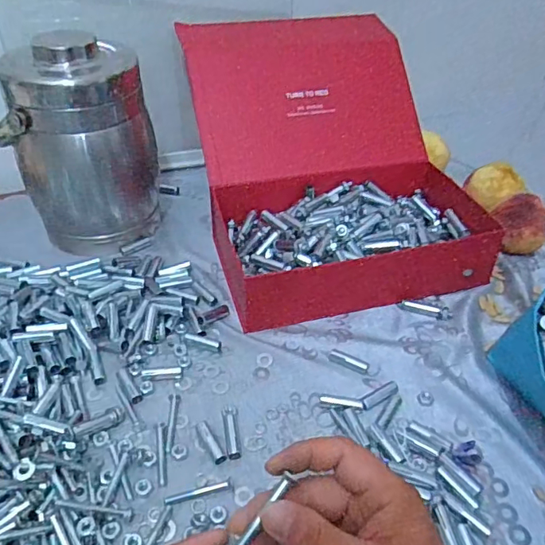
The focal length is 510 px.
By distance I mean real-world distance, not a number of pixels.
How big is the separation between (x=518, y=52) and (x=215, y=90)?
0.642 meters

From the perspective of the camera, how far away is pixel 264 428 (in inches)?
18.05

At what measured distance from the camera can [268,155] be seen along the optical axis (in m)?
0.662

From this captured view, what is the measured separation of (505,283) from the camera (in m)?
0.605

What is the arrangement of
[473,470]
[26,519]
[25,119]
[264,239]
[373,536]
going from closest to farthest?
1. [373,536]
2. [26,519]
3. [473,470]
4. [25,119]
5. [264,239]

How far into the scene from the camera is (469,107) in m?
1.085

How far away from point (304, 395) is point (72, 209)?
362 mm

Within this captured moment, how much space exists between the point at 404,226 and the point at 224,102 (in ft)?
0.903

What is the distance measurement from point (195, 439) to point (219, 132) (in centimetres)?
37.4

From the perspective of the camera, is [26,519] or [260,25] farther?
[260,25]

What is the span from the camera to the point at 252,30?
679 mm

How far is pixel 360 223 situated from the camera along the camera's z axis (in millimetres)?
602

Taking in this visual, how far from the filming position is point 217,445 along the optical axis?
43.8cm

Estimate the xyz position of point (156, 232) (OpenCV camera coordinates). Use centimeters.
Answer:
(-15.2, -5.2, 67.5)

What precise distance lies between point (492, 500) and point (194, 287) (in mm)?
361

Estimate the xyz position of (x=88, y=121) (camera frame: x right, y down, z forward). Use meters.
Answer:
(-0.204, -0.168, 0.572)

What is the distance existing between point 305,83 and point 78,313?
0.407 m

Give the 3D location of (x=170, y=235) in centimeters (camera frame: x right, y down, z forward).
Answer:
(-13.3, -4.9, 67.2)

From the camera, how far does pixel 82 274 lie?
59.7cm

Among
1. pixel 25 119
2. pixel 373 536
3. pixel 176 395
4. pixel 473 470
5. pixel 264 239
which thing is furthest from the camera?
pixel 264 239

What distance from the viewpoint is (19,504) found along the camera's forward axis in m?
0.380

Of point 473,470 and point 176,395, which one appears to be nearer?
point 473,470

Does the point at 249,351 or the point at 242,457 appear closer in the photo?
the point at 242,457
